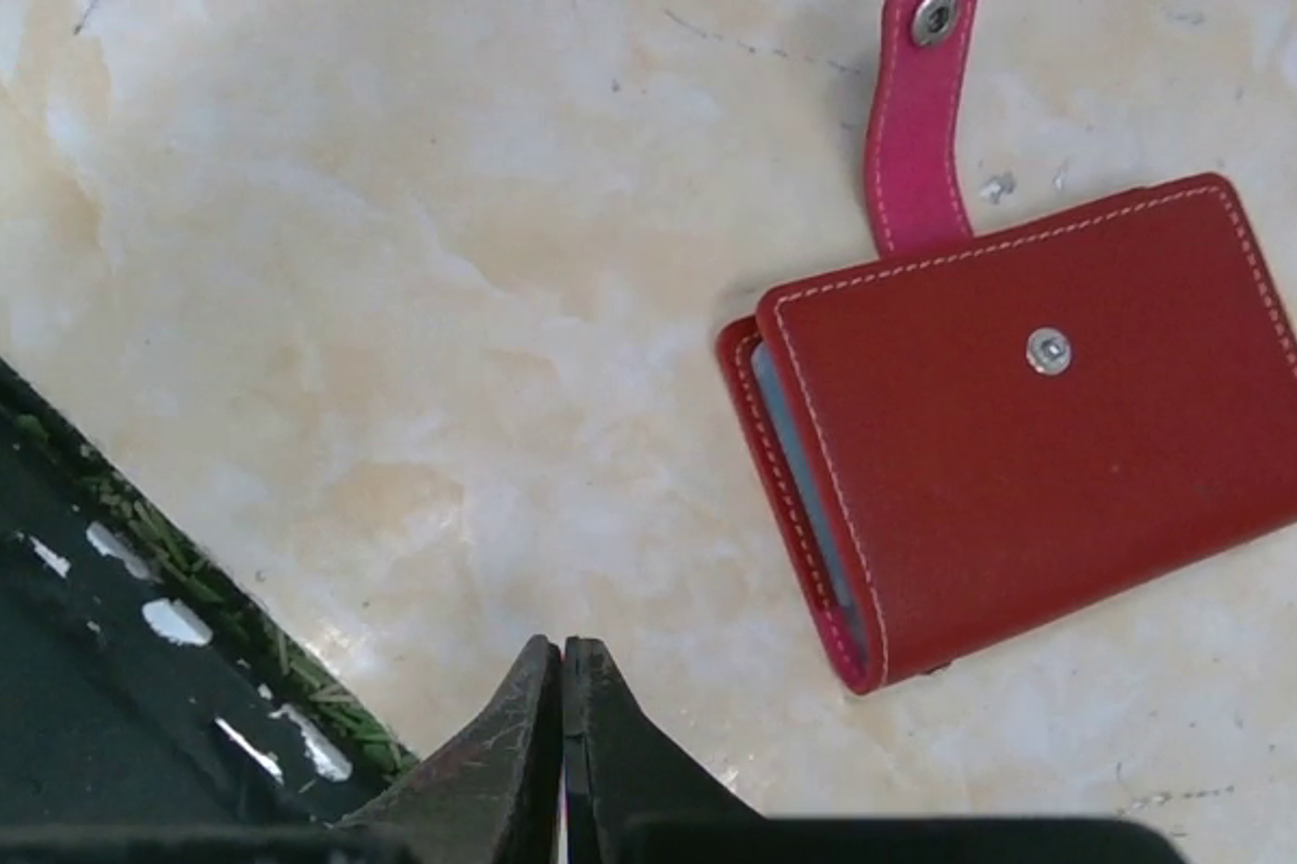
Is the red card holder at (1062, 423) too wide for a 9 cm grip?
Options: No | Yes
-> No
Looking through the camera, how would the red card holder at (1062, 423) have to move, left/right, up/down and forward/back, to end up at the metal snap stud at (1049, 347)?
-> 0.2 cm left / 1.4 cm up / 0.1 cm forward
